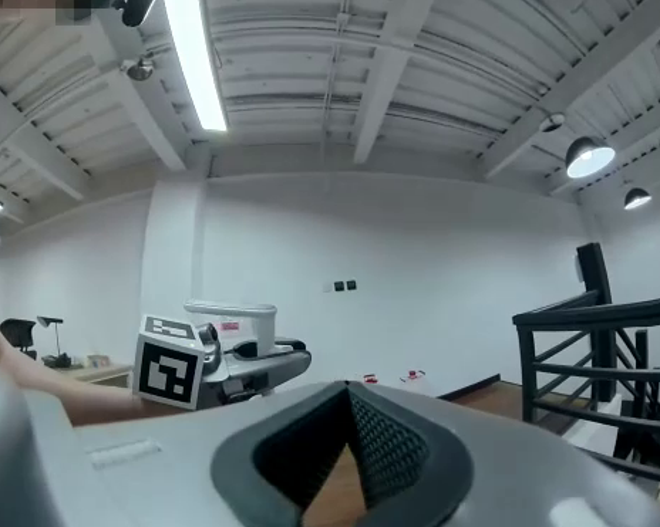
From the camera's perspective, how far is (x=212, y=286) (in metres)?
1.880

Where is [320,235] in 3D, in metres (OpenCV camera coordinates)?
(-0.093, -0.280, 2.108)

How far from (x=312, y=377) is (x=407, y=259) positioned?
1.483 m

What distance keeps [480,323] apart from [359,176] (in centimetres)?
215.3

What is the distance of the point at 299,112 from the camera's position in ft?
6.080

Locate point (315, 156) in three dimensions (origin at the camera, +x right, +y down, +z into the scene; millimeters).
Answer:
(-175, -1164, 2240)

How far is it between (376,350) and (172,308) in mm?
1827

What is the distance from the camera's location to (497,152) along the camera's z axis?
84.51 inches

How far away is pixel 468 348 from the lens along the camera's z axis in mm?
1952

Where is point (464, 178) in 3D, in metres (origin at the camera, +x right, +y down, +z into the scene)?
(1.758, -1.166, 2.455)

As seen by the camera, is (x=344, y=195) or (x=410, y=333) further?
(x=344, y=195)

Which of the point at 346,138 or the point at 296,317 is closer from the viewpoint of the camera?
the point at 296,317

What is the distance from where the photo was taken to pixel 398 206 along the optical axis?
2.268 m

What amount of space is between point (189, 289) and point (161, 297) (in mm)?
285

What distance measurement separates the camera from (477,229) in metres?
2.315

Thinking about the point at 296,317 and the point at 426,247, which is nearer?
the point at 296,317

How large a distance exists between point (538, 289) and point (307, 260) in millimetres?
3154

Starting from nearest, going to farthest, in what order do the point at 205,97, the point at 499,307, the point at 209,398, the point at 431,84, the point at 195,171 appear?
the point at 209,398, the point at 205,97, the point at 431,84, the point at 195,171, the point at 499,307

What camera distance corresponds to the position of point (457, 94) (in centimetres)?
159.2

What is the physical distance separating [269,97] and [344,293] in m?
1.917

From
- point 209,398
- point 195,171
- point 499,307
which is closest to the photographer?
point 209,398

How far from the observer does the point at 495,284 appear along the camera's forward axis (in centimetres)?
216.6

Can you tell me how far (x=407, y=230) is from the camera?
221.1 centimetres
